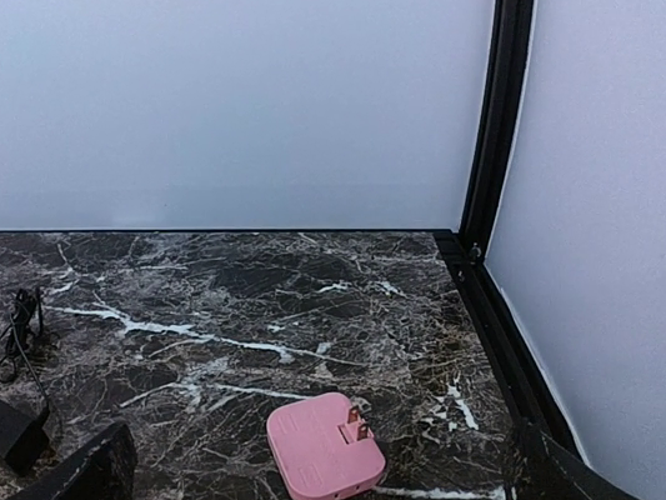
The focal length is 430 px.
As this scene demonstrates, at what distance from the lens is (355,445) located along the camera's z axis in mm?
226

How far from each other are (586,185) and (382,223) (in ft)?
0.799

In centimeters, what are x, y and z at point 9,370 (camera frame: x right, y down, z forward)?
(-25.0, 9.7, 25.8)

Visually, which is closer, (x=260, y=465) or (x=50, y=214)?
(x=260, y=465)

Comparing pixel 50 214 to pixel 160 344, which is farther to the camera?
pixel 50 214

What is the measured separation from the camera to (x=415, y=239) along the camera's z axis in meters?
0.445

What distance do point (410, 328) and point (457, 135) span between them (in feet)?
0.738

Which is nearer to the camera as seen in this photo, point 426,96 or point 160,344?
point 160,344

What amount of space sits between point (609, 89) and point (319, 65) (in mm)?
262

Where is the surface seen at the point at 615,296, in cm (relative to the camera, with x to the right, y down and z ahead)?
(19.8, 3.4, 25.5)

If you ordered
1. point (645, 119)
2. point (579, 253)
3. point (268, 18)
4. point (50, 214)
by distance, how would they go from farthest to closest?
point (50, 214)
point (268, 18)
point (579, 253)
point (645, 119)

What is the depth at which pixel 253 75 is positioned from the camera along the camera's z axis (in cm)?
38.6

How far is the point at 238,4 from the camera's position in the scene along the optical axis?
1.137 ft

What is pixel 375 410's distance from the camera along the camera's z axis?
0.876 ft

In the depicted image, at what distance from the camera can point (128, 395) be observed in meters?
0.260

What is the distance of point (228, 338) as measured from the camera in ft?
1.035

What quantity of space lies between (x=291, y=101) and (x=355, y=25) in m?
0.098

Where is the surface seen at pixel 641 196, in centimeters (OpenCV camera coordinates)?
(20.2, -3.3, 22.8)

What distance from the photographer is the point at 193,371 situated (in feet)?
0.932

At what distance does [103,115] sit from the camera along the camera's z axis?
39.0cm

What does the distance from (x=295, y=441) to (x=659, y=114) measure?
0.296 metres

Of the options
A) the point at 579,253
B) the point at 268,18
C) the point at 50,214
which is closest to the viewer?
the point at 579,253

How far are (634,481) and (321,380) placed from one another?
0.229 meters
